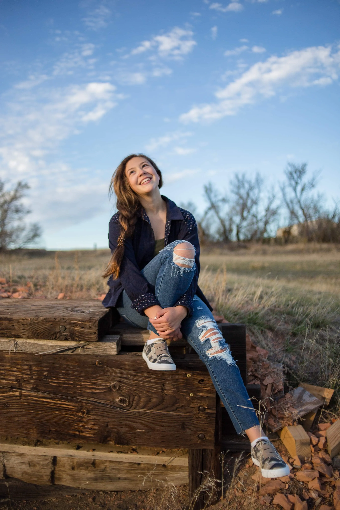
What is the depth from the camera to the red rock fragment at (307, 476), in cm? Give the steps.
Edges: (296, 476), (319, 475)
Actual span across the view: about 15.2 cm
Span in pixels = sqrt((319 - 296)^2 + (476 - 475)^2) = 23 px
Focal length: about 340 px
Distance from the camera = focal length * actual span / span in pixels = 340 * 15.2 / 23 = 224.7 cm
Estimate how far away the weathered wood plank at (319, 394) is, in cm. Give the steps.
Edges: (298, 385), (333, 393)
Actual span across the view: about 30.7 cm
Span in pixels = sqrt((333 - 298)^2 + (393 - 385)^2) = 36 px
Distance from the camera = focal length * actual span / span in pixels = 340 * 30.7 / 36 = 289.9 cm
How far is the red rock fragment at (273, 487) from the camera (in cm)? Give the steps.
Edges: (259, 495), (281, 481)
Actual span across the view: about 16.2 cm
Span in pixels = sqrt((281 - 259)^2 + (495 - 481)^2) = 26 px
Distance from the camera = focal length * actual span / span in pixels = 340 * 16.2 / 26 = 211.8 cm
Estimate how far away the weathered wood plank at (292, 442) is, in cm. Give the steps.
Edges: (287, 426), (306, 456)
Actual span across the view: about 25.7 cm
Span in pixels = sqrt((306 - 287)^2 + (456 - 426)^2) = 36 px
Distance from the camera = focal length * actual span / span in pixels = 340 * 25.7 / 36 = 242.7 cm
